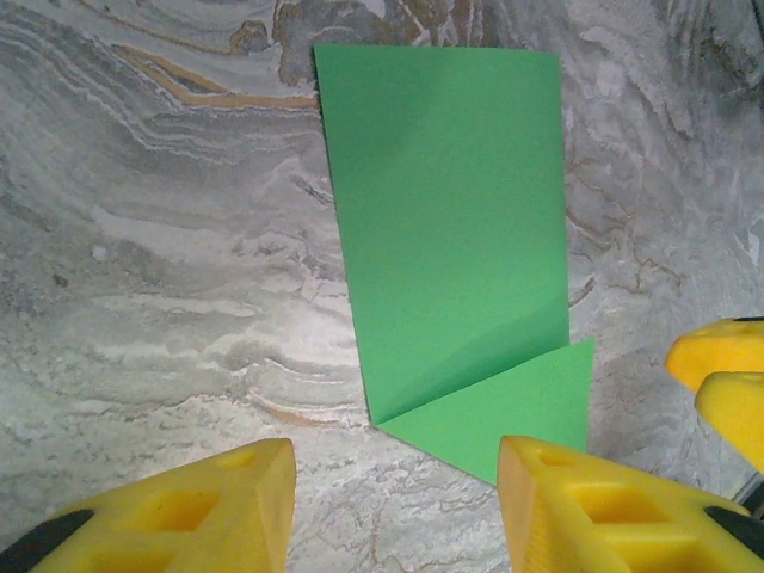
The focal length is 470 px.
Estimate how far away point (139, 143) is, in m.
0.09
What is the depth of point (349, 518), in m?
0.14
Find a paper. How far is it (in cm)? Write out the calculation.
Location: (444, 136)
Endpoints: (435, 48), (479, 476)
Span in pixels = √((479 - 435)² + (476 - 48)²) = 430 px
True span ≈ 14.3 cm
Distance from the camera = focal length × true span / span in pixels = 470 × 14.3 / 430 = 15.6 cm
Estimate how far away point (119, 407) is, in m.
0.10
